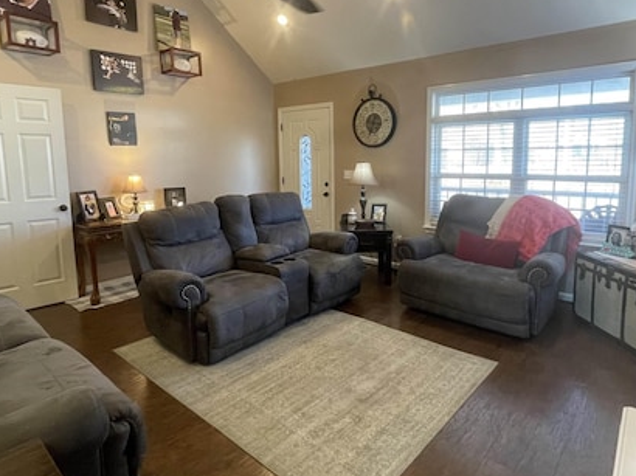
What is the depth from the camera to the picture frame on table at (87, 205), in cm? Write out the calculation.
Opposite edges: (85, 191), (92, 221)
Physical size across the line of sight ≈ 31.6 cm
Size in the image = sqrt((92 - 85)^2 + (221 - 191)^2) = 31 px
Focal length ≈ 400 px
Depth = focal length * physical size / size in the image = 400 * 31.6 / 31 = 407.7 cm
